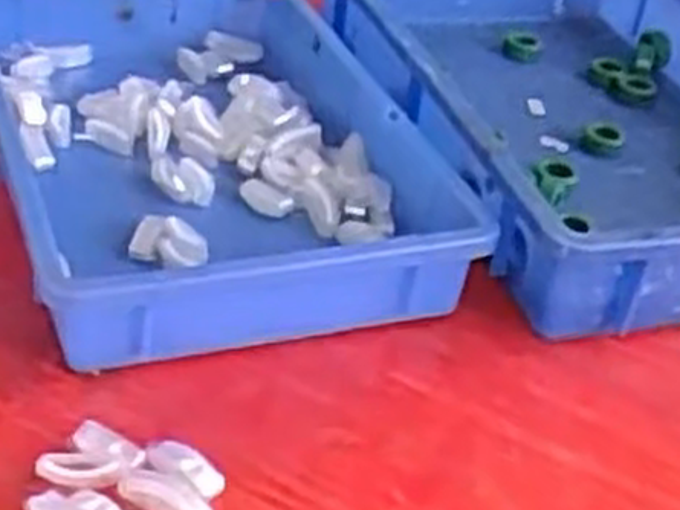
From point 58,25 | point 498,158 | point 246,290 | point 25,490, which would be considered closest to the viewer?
point 25,490

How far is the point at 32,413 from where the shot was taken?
585 mm

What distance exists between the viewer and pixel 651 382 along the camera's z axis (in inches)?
26.22

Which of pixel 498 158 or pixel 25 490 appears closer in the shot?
pixel 25 490

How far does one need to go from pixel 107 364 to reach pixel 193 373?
0.043 meters

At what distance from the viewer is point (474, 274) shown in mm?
702

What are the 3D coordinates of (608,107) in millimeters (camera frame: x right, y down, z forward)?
(199, -109, 908)

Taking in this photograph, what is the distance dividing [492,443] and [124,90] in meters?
0.362

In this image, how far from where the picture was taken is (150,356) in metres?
0.609

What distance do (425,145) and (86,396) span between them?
0.264 m

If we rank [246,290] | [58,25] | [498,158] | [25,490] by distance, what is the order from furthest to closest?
[58,25]
[498,158]
[246,290]
[25,490]

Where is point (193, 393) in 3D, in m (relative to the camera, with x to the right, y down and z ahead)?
(-0.073, 0.068, 0.607)

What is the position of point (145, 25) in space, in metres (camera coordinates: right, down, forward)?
(-0.139, -0.165, 0.874)

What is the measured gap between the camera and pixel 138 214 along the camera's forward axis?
72.4 cm

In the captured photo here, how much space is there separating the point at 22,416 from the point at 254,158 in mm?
251

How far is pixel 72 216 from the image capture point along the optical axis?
719 millimetres

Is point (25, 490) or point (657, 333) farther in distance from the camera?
point (657, 333)

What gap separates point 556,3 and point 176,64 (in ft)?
1.142

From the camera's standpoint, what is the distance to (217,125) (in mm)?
799

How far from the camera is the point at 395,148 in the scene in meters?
0.750

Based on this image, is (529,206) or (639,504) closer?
(639,504)

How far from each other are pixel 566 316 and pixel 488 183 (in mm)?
91

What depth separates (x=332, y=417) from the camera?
0.606 meters
